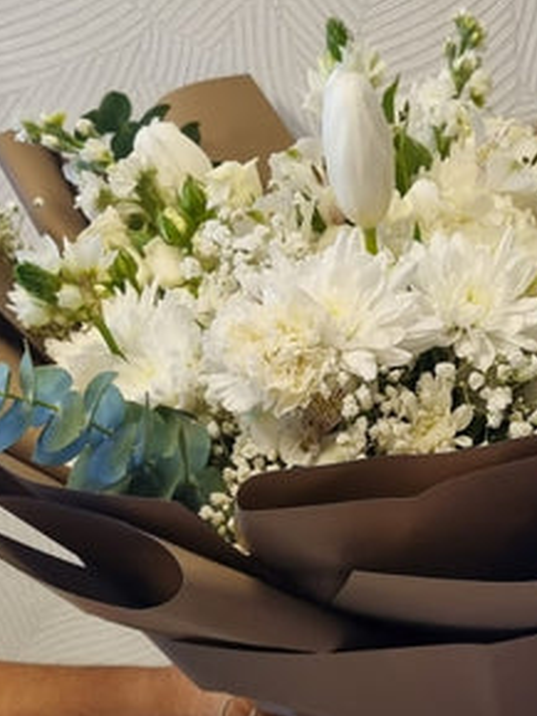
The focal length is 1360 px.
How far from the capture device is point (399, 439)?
0.64 meters

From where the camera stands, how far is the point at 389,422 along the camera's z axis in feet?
2.12

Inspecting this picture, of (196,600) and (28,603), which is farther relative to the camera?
(28,603)

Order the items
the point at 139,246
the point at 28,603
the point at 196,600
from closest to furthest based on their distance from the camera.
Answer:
1. the point at 196,600
2. the point at 139,246
3. the point at 28,603

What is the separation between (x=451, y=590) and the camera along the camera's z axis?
581mm

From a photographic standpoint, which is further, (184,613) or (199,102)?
(199,102)

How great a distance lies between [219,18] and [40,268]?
0.44 m

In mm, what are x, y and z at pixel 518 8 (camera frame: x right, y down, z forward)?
(189, -261, 1049)

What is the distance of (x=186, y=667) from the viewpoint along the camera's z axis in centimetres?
68

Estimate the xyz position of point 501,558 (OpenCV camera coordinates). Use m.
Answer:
(0.11, 0.09, 0.63)

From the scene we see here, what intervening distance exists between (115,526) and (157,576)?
42 mm

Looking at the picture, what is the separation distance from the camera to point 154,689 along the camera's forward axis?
0.97 meters

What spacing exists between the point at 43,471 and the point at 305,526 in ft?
0.60

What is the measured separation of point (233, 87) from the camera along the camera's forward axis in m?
0.99

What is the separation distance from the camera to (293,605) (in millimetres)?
636

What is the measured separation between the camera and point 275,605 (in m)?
0.63

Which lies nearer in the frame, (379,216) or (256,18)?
(379,216)

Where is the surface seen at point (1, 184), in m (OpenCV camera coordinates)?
(-0.22, -0.14, 1.15)

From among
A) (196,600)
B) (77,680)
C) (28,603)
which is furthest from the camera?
(28,603)

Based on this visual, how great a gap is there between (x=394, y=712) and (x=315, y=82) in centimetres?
34

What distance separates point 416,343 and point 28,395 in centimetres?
18

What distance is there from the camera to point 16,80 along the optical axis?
113cm

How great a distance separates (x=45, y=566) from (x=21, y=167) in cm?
30
